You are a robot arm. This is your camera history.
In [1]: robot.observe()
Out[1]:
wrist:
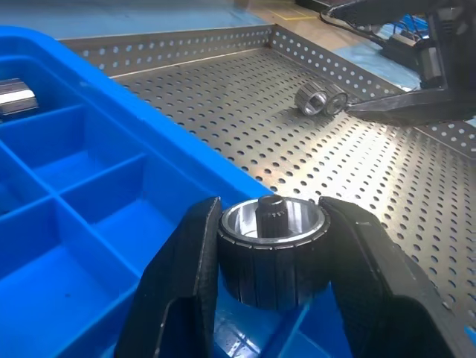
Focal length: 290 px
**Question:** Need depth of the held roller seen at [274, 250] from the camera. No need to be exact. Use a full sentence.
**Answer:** Relative to the camera, the held roller seen at [274, 250] sits at a depth of 7 cm.

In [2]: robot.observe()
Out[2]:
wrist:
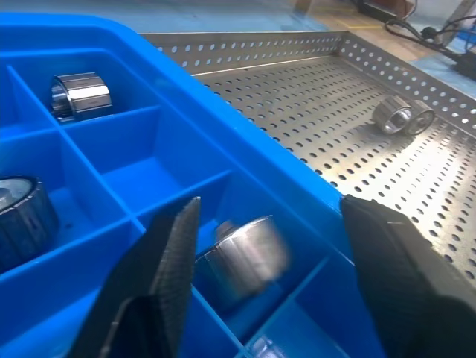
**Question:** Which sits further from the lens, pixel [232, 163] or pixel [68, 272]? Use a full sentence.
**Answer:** Out of pixel [68, 272] and pixel [232, 163], the one further from the camera is pixel [232, 163].

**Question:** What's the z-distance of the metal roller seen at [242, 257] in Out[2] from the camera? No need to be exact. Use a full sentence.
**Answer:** The depth of the metal roller seen at [242, 257] in Out[2] is 10 cm.

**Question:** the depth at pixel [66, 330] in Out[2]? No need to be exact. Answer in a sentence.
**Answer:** The camera's distance to pixel [66, 330] in Out[2] comes out to 10 cm.

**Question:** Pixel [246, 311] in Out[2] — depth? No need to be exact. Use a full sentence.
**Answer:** Pixel [246, 311] in Out[2] has a depth from the camera of 12 cm.

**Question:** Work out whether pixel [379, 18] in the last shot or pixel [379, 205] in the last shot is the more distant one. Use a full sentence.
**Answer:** Given pixel [379, 18] in the last shot and pixel [379, 205] in the last shot, the farther one from the lens is pixel [379, 18] in the last shot.

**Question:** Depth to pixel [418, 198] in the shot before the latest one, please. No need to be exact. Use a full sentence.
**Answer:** Pixel [418, 198] in the shot before the latest one sits 29 cm from the camera.

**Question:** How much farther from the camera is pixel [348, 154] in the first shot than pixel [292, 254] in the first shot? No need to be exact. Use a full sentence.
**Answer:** Subtracting the depth of pixel [292, 254] in the first shot from that of pixel [348, 154] in the first shot gives 24 cm.

